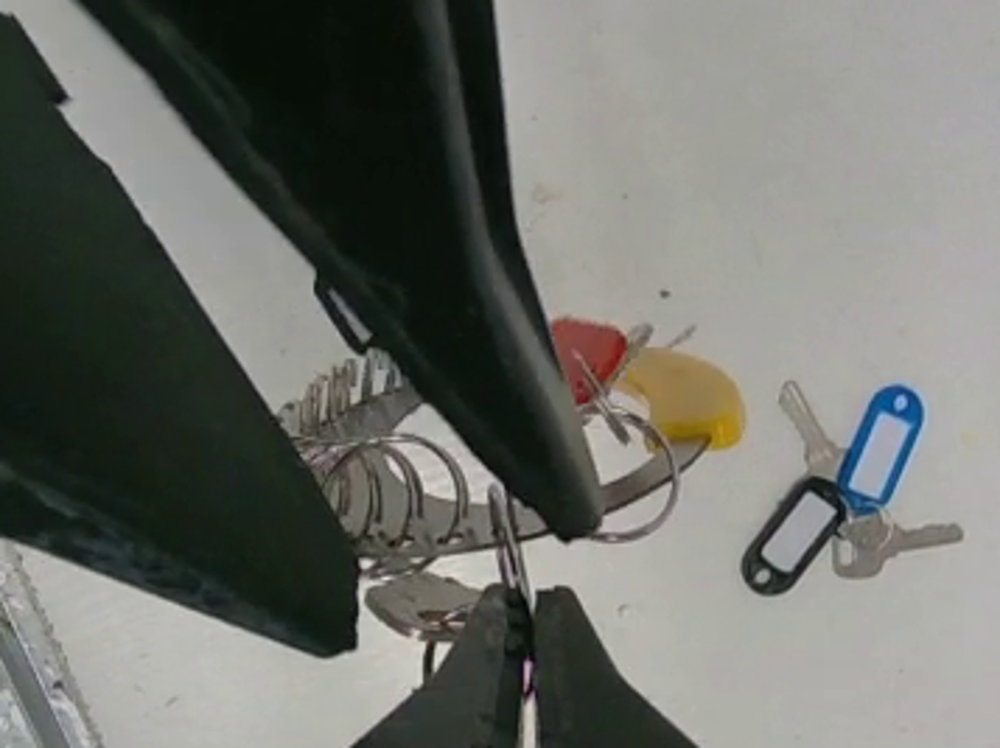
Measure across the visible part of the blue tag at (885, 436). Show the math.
True size ≈ 4.8 cm
Endpoints: (855, 508), (907, 387)
Size in the image = √((907 − 855)² + (508 − 387)²) = 132 px
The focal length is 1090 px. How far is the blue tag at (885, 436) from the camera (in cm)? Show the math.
Distance = focal length × true size ÷ size in the image = 1090 × 4.8 ÷ 132 = 39.6 cm
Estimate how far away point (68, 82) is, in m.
0.331
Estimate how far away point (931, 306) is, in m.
0.394
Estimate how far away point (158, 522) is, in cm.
8.4
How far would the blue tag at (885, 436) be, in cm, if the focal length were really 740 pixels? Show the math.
Distance = focal length × true size ÷ size in the image = 740 × 4.8 ÷ 132 = 26.9 cm
